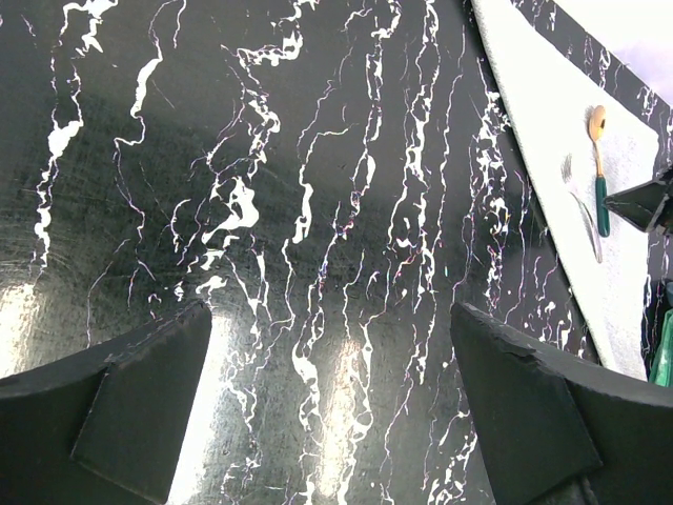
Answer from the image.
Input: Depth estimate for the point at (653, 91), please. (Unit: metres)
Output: Roughly 0.693 m
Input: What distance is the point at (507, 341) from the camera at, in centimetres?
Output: Roughly 10.4 cm
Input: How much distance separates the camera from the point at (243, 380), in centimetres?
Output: Roughly 31.3 cm
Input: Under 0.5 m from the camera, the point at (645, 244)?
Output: No
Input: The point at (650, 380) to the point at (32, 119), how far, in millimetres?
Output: Roughly 810 mm
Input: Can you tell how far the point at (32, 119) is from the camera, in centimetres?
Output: Roughly 25.5 cm
